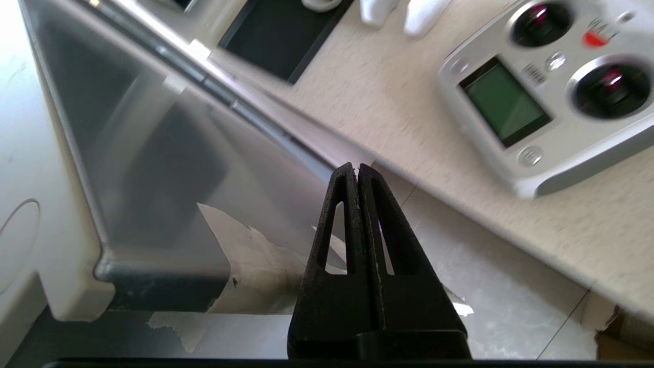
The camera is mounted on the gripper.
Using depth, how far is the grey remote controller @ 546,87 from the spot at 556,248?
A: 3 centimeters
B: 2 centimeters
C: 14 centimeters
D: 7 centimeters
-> C
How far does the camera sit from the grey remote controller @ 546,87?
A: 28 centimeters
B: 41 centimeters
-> A
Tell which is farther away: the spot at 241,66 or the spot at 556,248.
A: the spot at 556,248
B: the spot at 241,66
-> B
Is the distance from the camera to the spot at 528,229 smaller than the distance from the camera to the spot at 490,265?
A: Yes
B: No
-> A
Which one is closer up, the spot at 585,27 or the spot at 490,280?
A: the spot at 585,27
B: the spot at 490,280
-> A
